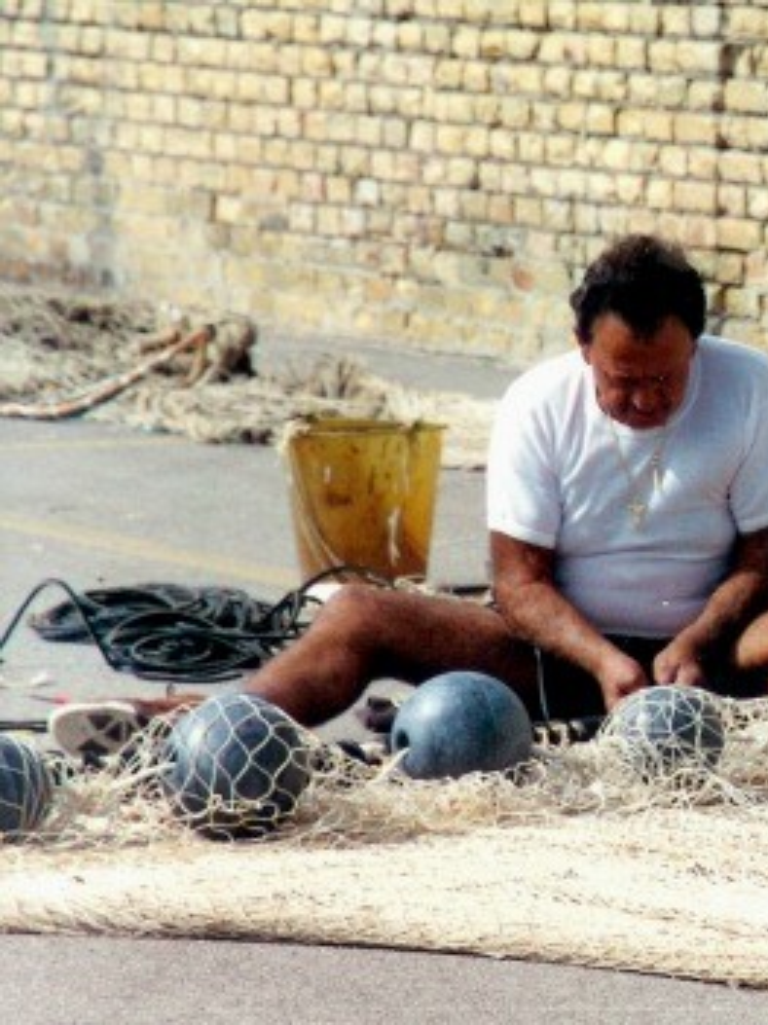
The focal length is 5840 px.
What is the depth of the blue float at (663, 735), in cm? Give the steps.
Edges: (602, 730), (725, 729)
Real span ≈ 26.7 cm
Apparent span = √((725 − 602)² + (730 − 729)²) = 123 px
Distance from the camera = focal length × real span ÷ apparent span = 5840 × 26.7 ÷ 123 = 1267.7 cm
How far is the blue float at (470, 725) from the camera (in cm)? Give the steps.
Edges: (391, 730), (533, 730)
Real span ≈ 30.6 cm
Apparent span = 533 − 391 = 142 px
Distance from the camera = focal length × real span ÷ apparent span = 5840 × 30.6 ÷ 142 = 1258.5 cm
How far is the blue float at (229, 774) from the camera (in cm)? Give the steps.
Edges: (167, 770), (313, 770)
Real span ≈ 29.9 cm
Apparent span = 313 − 167 = 146 px
Distance from the camera = focal length × real span ÷ apparent span = 5840 × 29.9 ÷ 146 = 1196.0 cm
